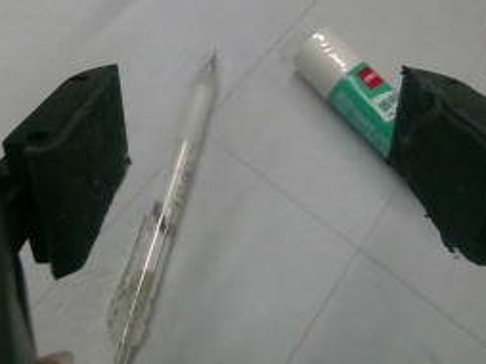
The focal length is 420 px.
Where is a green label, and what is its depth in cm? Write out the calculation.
Location: (362, 96)
Edges: (354, 126), (390, 90)
Size in the image = sqrt((390 - 354)^2 + (126 - 90)^2) = 51 px
True size ≈ 2.3 cm
Distance = focal length * true size / size in the image = 420 * 2.3 / 51 = 18.9 cm
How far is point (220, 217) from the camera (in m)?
0.186
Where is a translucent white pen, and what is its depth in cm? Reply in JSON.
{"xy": [131, 305], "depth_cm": 17.0}
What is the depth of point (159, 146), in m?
0.199
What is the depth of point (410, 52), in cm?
22.6
